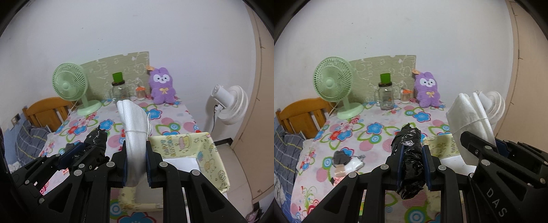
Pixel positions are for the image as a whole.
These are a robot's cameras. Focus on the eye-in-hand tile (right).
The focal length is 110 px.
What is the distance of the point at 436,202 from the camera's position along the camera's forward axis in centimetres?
12.7

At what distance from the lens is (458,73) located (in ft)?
2.131

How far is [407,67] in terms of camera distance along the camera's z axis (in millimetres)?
578

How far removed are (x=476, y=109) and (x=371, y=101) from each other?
2.127 ft

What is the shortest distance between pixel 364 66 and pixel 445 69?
0.508 meters

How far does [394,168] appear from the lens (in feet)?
0.251

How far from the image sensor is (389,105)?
53.2 cm

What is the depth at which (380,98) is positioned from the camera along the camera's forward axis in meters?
0.506

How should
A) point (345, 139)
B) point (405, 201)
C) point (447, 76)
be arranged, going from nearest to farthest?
point (405, 201), point (345, 139), point (447, 76)

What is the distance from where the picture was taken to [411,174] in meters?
0.093

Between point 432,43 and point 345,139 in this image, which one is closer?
point 345,139

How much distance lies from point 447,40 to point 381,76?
483mm

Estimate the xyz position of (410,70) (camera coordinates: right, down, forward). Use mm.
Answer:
(-9, -301, 589)

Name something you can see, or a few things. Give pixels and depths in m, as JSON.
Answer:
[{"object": "green desk fan", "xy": [333, 85], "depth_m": 0.335}, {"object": "small container", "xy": [406, 96], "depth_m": 0.588}, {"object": "purple plush bunny", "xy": [428, 90], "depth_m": 0.549}]

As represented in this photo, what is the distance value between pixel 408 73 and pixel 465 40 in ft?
1.626

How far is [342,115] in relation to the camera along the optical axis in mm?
470

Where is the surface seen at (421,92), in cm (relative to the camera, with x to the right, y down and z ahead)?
(4.8, -15.0, 55.8)

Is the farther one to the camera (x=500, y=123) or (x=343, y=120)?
(x=500, y=123)
